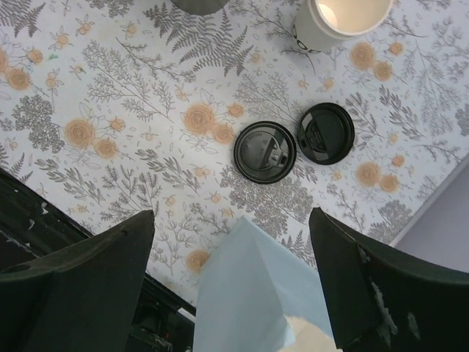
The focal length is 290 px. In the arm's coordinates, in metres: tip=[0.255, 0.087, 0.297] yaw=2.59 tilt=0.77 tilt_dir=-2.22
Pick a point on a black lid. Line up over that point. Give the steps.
Black lid: at (264, 147)
Spot straight below the gripper: (217, 171)
Offset right in the picture ~ 0.072 m
Offset up in the picture ~ 0.036 m
Picture right, in the arm's axes = (cos(yaw), sin(yaw)) = (cos(2.59), sin(2.59)) = (-0.852, 0.524)
Picture up, in the arm's axes = (-sin(yaw), cos(yaw)) = (-0.524, -0.852)
Move = offset right * picture right + offset up * picture up = 0.072 * (-0.852, 0.524) + 0.036 * (-0.524, -0.852) = (-0.080, 0.007) m
New position = tip + move = (0.255, 0.087) + (-0.080, 0.007) = (0.175, 0.094) m
Length of the move = sqrt((-0.080)**2 + 0.007**2) = 0.080 m
Lined up already (within 0.02 m)? 0.080 >= 0.02, so no
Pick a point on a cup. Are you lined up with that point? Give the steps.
Cup: at (326, 23)
Spot straight below the gripper: (217, 171)
Offset right in the picture ~ 0.113 m
Offset up in the picture ~ 0.166 m
Picture right, in the arm's axes = (cos(yaw), sin(yaw)) = (cos(2.59), sin(2.59)) = (-0.852, 0.524)
Picture up, in the arm's axes = (-sin(yaw), cos(yaw)) = (-0.524, -0.852)
Move = offset right * picture right + offset up * picture up = 0.113 * (-0.852, 0.524) + 0.166 * (-0.524, -0.852) = (-0.183, -0.082) m
New position = tip + move = (0.255, 0.087) + (-0.183, -0.082) = (0.072, 0.005) m
Length of the move = sqrt((-0.183)**2 + (-0.082)**2) = 0.201 m
Lined up (within 0.02 m)? 0.201 >= 0.02, so no
